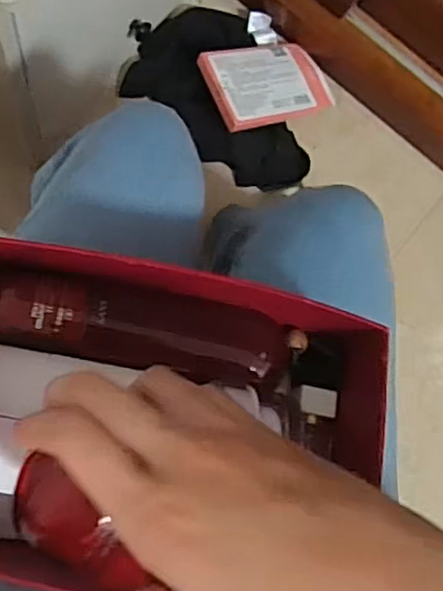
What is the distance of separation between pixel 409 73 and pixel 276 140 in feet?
0.709

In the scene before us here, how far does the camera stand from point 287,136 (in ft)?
3.179

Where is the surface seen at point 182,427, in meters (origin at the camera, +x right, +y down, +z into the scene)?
(-0.015, 0.046, 0.225)

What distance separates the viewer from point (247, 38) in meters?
0.975

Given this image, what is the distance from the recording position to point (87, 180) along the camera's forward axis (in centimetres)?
39.8

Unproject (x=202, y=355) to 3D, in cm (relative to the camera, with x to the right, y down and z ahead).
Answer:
(-1.2, 3.3, 35.5)

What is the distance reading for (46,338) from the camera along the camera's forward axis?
31.5cm

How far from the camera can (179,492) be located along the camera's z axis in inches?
8.27

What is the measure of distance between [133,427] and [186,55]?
2.800 feet

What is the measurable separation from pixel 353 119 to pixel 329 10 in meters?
0.167

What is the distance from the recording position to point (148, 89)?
3.187 feet

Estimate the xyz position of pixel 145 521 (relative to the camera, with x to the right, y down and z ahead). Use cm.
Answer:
(-2.5, 7.3, 20.7)

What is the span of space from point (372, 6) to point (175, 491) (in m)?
0.903

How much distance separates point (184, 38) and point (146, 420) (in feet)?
2.813

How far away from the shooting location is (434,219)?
1.044m

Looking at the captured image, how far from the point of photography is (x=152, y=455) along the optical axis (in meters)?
0.217

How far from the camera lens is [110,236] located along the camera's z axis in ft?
1.328
